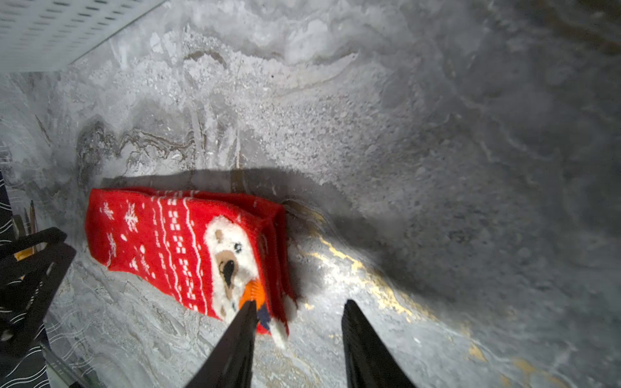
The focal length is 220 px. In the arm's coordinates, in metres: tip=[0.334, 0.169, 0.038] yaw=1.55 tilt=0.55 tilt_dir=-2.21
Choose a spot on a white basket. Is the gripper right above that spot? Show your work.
White basket: pixel (50, 31)
Where the gripper would land: (327, 280)
Error right in the picture ≈ -0.206 m
Error up in the picture ≈ 0.146 m
Picture right, in the arm's axes = (cos(yaw), sin(yaw)) = (cos(1.55), sin(1.55)) = (0.021, 1.000)
Picture up, in the arm's axes = (-sin(yaw), cos(yaw)) = (-1.000, 0.021)
Move = error right × picture right + error up × picture up = -0.206 × (0.021, 1.000) + 0.146 × (-1.000, 0.021) = (-0.150, -0.203) m
New position = tip + move = (0.334, 0.169) + (-0.150, -0.203) = (0.184, -0.034) m
Distance to move = √((-0.150)² + (-0.203)²) = 0.252 m
Lined up (within 0.02 m)? 0.252 ≥ 0.02, so no
